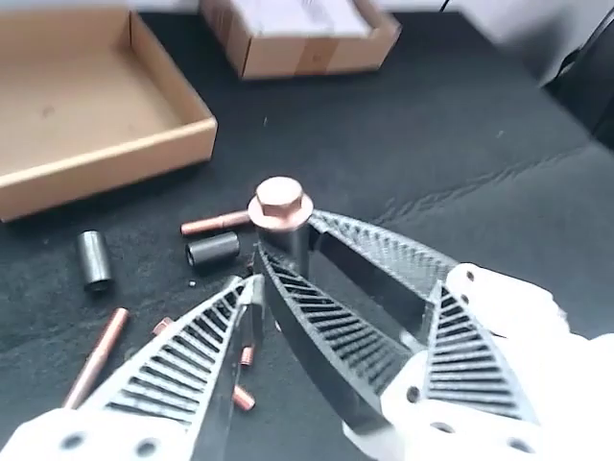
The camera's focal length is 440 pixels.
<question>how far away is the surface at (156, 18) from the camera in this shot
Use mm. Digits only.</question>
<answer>444</answer>
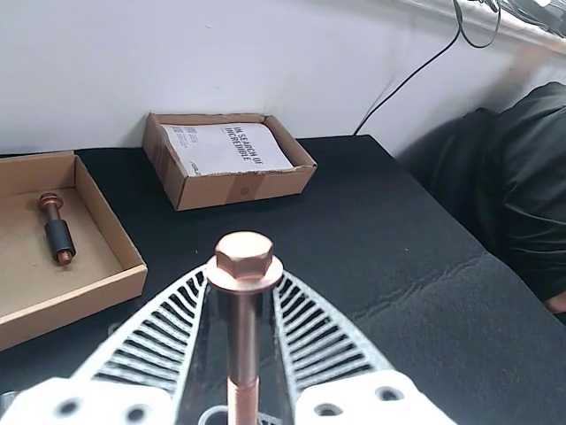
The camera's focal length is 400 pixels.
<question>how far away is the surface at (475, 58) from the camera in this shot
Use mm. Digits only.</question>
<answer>727</answer>
